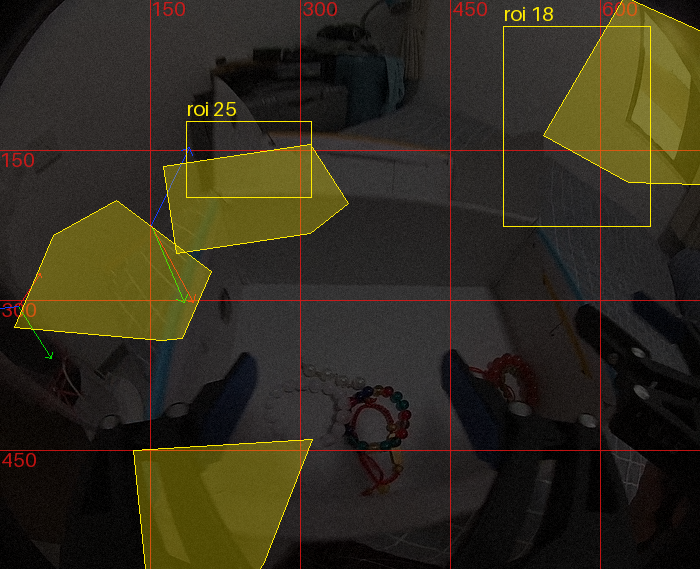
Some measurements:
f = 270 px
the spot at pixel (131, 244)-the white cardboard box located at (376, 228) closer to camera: the white cardboard box located at (376, 228)
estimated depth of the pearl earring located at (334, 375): 9.5 inches
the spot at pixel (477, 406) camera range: 2.9 inches
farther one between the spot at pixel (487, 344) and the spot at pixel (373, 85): the spot at pixel (373, 85)
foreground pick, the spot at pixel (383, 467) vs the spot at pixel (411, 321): the spot at pixel (383, 467)
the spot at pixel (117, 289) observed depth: 11.6 inches
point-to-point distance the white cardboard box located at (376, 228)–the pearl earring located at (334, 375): 5.6 inches
